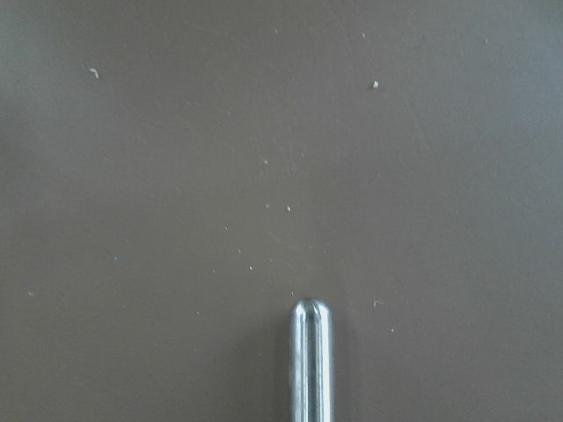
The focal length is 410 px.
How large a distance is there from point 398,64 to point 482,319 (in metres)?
0.164

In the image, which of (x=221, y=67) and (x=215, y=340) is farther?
(x=221, y=67)

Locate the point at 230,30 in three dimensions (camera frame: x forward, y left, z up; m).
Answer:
(0.266, 0.033, 0.119)

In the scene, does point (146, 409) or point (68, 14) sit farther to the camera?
point (68, 14)

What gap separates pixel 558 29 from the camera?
269 millimetres

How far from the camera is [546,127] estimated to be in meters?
0.256

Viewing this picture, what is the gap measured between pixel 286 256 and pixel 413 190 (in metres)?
0.087

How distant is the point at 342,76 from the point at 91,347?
0.221 meters

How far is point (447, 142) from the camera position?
0.254m

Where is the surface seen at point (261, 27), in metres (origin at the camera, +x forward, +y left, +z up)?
(0.267, 0.013, 0.121)

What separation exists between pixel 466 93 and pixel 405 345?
0.527 feet

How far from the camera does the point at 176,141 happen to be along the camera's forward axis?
25.2 centimetres

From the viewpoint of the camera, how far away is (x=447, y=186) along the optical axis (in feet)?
0.816

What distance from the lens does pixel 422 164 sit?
0.251 metres

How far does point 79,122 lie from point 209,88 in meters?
0.083

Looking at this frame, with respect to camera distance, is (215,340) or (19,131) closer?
(215,340)

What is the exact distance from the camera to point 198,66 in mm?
261

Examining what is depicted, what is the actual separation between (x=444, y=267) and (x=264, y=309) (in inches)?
4.26

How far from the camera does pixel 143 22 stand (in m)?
0.266

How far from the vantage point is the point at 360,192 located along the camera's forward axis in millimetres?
247

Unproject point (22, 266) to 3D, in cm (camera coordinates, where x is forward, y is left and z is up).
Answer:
(23.7, 15.1, -3.1)
